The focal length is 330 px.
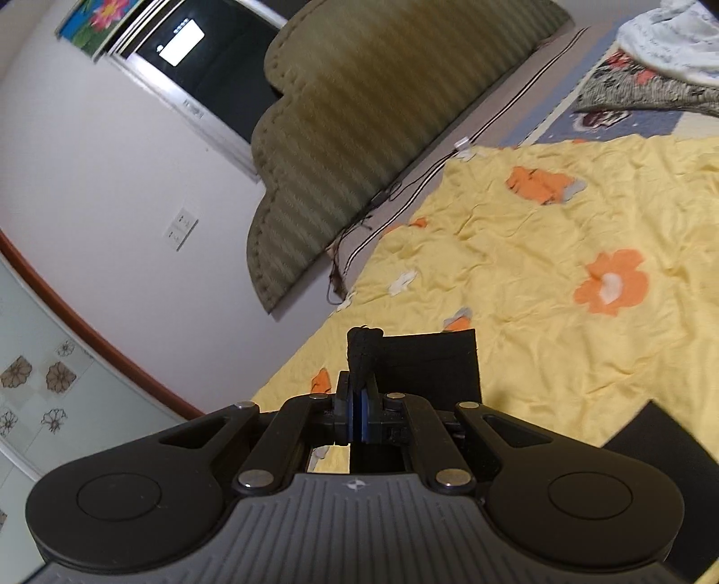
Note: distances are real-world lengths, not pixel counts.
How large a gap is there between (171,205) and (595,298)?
57.11 inches

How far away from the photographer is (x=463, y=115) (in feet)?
3.87

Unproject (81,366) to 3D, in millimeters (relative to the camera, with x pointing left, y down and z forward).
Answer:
(1314, 315, 1191)

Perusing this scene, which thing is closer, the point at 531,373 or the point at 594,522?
the point at 594,522

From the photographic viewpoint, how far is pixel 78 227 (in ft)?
3.85

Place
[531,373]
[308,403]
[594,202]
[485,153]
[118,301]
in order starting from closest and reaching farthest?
[308,403] < [531,373] < [594,202] < [485,153] < [118,301]

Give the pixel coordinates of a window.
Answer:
(215,68)

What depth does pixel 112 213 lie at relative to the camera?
119.0 centimetres

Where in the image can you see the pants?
[364, 350]

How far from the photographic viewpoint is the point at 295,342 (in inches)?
59.15

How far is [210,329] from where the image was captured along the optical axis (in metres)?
1.44

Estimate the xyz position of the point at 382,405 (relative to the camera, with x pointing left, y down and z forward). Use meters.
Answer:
(-0.008, 0.033, 0.105)

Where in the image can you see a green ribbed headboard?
[360,112]

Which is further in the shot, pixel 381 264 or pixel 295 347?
pixel 295 347

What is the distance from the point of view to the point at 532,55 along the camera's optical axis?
3.517ft

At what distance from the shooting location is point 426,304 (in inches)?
18.14

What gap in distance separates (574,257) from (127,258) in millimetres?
1606

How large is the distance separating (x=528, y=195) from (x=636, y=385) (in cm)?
36.6

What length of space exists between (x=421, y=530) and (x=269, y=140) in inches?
51.87

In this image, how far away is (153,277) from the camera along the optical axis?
4.335ft
